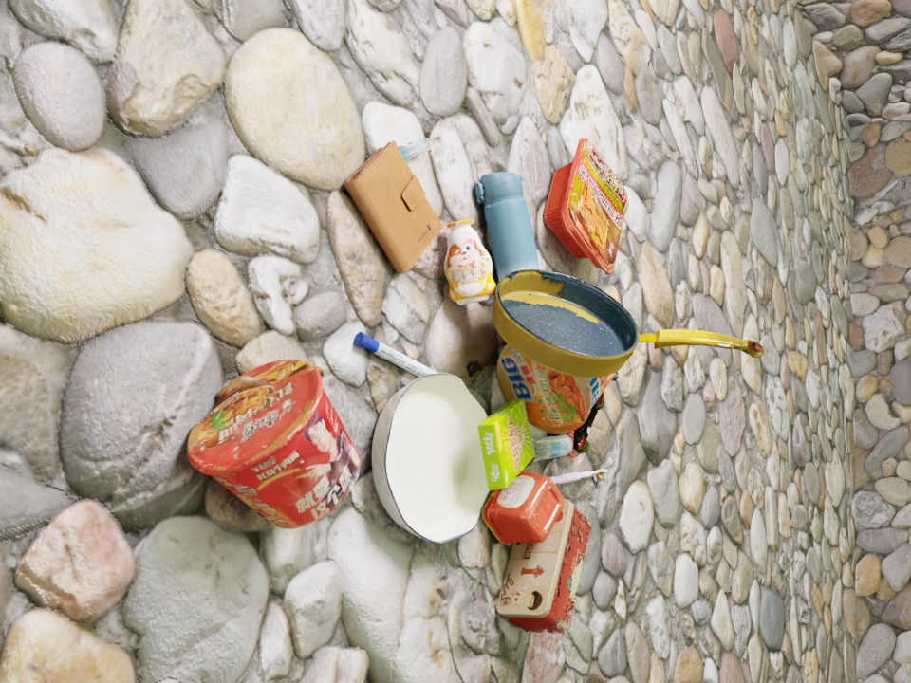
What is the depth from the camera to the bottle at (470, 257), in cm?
114.6
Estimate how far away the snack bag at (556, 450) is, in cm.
127.1
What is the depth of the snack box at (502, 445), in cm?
114.0
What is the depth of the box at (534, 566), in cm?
119.5
